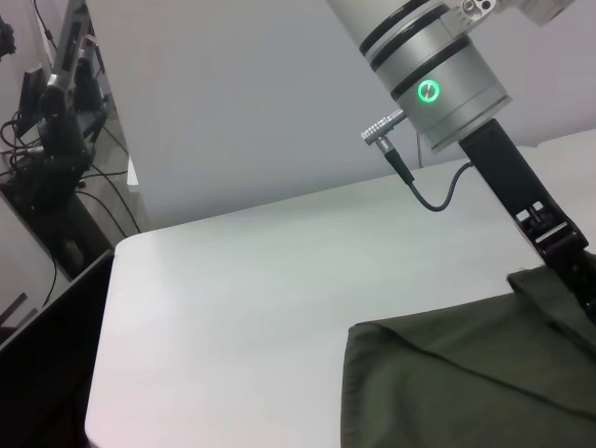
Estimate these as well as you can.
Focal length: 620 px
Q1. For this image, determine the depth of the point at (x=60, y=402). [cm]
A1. 71.5 cm

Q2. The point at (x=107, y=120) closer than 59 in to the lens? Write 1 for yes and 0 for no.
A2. 0

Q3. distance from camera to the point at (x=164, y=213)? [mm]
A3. 881 mm

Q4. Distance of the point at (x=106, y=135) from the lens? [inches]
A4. 90.7 in

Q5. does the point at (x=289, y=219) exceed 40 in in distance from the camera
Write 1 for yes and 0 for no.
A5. 0

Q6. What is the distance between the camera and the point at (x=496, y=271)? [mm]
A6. 595 mm

